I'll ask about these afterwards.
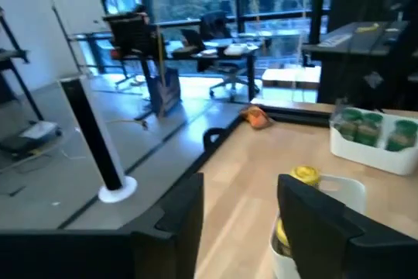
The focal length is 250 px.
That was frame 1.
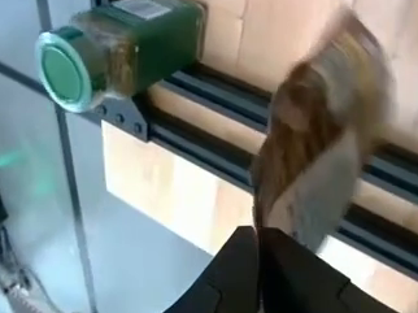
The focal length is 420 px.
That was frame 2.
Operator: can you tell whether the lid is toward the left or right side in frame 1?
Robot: right
